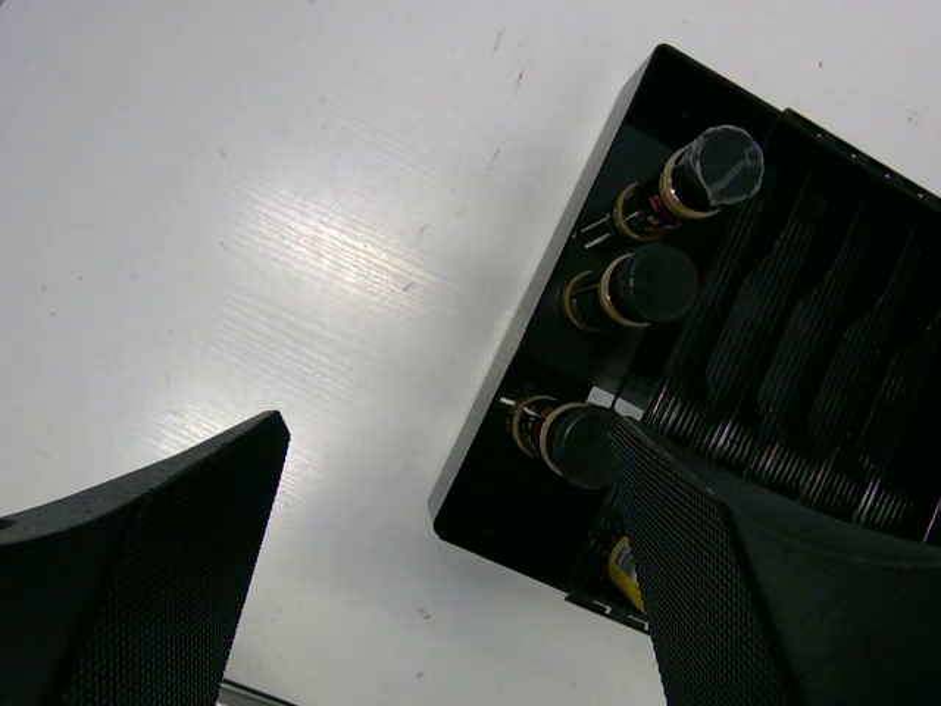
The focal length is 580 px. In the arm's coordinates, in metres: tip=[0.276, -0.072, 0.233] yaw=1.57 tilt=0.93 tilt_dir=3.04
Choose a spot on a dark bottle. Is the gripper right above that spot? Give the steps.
Dark bottle: pixel (649, 286)
Going straight down, the gripper lands at: (412, 398)
Gap right in the image ≈ 0.110 m
Gap up in the image ≈ 0.059 m
Image right, in the arm's axes = (cos(yaw), sin(yaw)) = (cos(1.57), sin(1.57)) = (0.001, 1.000)
Image up, in the arm's axes = (-sin(yaw), cos(yaw)) = (-1.000, 0.001)
Move = gap right × image right + gap up × image up = 0.110 × (0.001, 1.000) + 0.059 × (-1.000, 0.001) = (-0.059, 0.110) m
Goal = tip + move = (0.276, -0.072) + (-0.059, 0.110) = (0.217, 0.038) m
Length of the move = √((-0.059)² + 0.110²) = 0.125 m
Lined up (within 0.02 m)? 0.125 ≥ 0.02, so no
